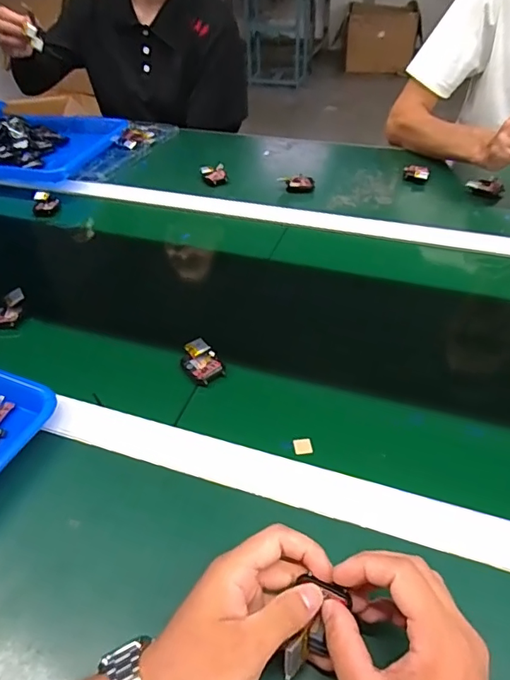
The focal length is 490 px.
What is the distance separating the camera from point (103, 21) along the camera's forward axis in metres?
1.009

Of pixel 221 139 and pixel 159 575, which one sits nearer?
pixel 159 575

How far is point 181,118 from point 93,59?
0.705 feet

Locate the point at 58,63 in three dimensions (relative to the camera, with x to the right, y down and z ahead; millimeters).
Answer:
(-441, -621, 1096)

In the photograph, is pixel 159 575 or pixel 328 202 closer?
pixel 159 575

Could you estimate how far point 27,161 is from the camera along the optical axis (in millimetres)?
839

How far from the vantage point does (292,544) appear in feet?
1.008

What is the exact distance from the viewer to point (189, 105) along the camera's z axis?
106.3cm

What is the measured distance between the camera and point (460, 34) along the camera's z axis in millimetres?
810

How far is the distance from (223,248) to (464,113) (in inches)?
25.78

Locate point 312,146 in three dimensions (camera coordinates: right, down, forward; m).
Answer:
(0.110, -0.368, 0.931)

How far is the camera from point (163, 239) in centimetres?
128.0

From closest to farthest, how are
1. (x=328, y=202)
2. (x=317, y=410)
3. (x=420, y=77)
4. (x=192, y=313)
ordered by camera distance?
(x=317, y=410)
(x=328, y=202)
(x=420, y=77)
(x=192, y=313)

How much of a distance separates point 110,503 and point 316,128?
252.3cm

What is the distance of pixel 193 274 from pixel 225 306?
132 mm

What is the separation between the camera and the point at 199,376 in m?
0.502

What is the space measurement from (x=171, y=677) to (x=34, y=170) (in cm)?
81.7

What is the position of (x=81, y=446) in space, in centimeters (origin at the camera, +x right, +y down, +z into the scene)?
(-15.8, 9.8, 44.7)

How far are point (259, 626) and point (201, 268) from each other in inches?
44.54

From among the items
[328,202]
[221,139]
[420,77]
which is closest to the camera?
[328,202]

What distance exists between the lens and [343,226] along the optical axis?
0.735m

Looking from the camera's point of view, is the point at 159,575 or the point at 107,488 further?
the point at 107,488

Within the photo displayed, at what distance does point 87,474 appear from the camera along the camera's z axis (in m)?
0.428
